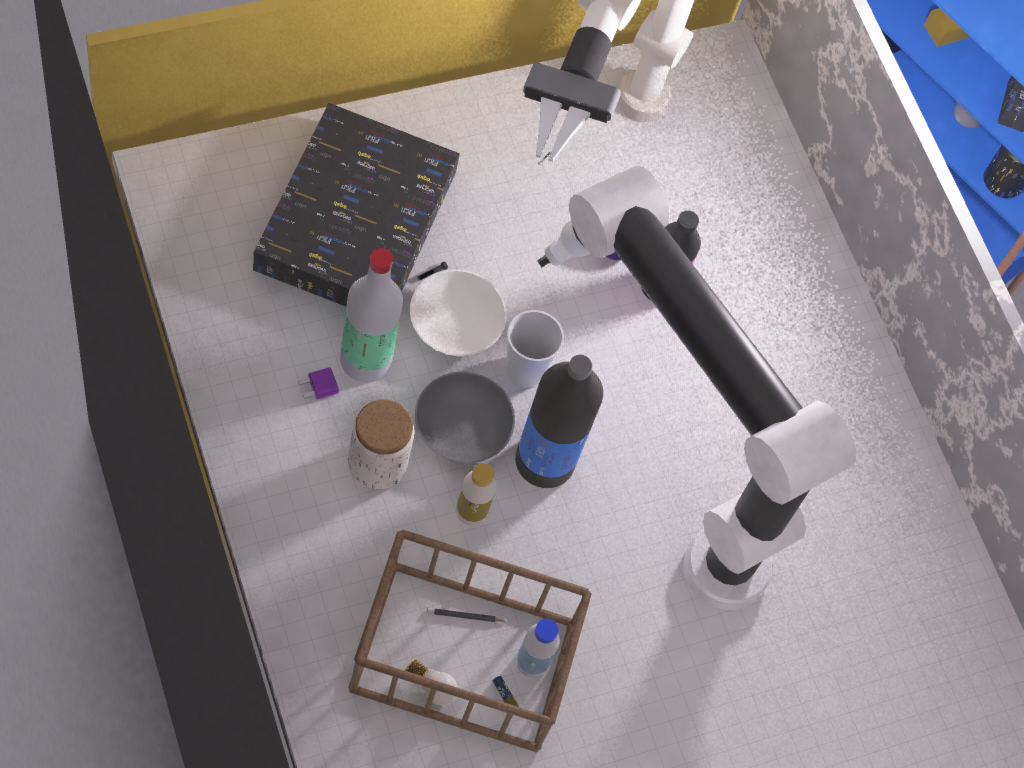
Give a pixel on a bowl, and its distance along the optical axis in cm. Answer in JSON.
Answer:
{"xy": [458, 312], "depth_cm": 297.4}

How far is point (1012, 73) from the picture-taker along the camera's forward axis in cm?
351.3

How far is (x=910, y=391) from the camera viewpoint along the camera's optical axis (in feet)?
9.92

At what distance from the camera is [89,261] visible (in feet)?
9.29

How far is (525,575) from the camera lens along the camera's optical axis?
2.67 m

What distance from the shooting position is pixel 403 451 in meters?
2.75

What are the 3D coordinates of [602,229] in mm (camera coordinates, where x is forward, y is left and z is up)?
(2682, -121, 207)

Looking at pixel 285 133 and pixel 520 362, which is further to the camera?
pixel 285 133

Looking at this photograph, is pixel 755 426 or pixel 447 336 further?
pixel 447 336

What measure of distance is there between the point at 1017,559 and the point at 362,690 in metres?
0.94

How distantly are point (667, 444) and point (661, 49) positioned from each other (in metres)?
0.60

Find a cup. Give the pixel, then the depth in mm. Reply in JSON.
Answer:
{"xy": [532, 346], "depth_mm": 2942}

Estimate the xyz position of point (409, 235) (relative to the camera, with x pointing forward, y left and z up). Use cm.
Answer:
(296.0, 15.1, 21.9)

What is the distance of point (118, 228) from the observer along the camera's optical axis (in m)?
2.38

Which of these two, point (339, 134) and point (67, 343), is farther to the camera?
point (67, 343)

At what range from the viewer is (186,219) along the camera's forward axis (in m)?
2.98

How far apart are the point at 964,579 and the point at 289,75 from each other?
1.27m

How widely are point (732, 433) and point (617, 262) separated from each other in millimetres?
322

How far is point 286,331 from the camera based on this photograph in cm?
292.7
